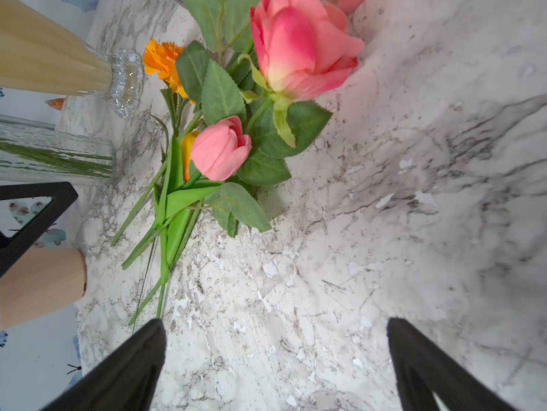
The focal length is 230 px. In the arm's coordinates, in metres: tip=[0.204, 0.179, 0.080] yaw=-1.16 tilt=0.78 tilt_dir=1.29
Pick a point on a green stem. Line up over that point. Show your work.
Green stem: at (125, 222)
Where the gripper would land: (341, 284)
Gap right in the image ≈ -0.323 m
Gap up in the image ≈ 0.023 m
Image right, in the arm's axes = (cos(yaw), sin(yaw)) = (cos(-1.16), sin(-1.16)) = (0.399, -0.917)
Image up, in the arm's axes = (-sin(yaw), cos(yaw)) = (0.917, 0.399)
Move = gap right * image right + gap up * image up = -0.323 * (0.399, -0.917) + 0.023 * (0.917, 0.399) = (-0.108, 0.305) m
Target = tip + move = (0.204, 0.179) + (-0.108, 0.305) = (0.096, 0.484) m
Length of the move = sqrt((-0.108)^2 + 0.305^2) = 0.324 m
Lined up before the move (within 0.02 m)? 0.324 >= 0.02, so no
